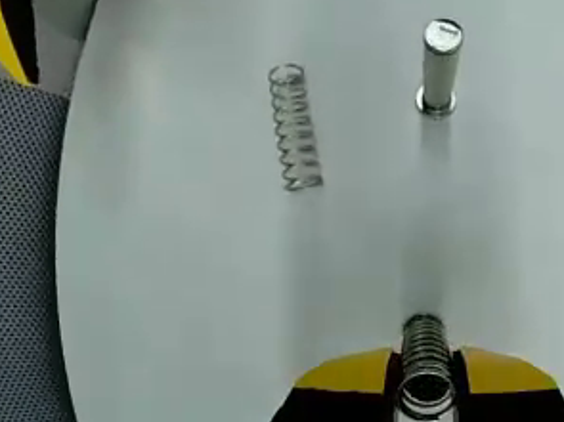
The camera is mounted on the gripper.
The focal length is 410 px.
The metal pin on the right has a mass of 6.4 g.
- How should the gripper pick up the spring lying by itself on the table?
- Close gently around the middle of its coils so it isn't crushed or bent.
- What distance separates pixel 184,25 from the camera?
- Roughly 19.8 cm
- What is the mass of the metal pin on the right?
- The metal pin on the right has a mass of 6.4 g.
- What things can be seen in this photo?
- Two coil springs, a metal pin, a pale tabletop, grey mesh fabric and yellow-and-black gripper fingers
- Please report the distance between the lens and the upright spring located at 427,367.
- Roughly 10.9 cm
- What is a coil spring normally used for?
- Storing energy and pushing parts back into place
